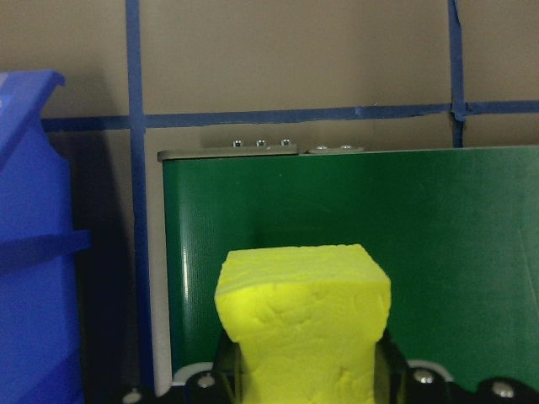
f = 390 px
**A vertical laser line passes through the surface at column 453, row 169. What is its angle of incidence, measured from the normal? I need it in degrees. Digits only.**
1

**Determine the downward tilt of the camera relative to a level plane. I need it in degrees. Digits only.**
89

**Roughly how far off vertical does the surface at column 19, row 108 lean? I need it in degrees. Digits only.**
47

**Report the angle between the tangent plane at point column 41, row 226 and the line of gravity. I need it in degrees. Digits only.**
1

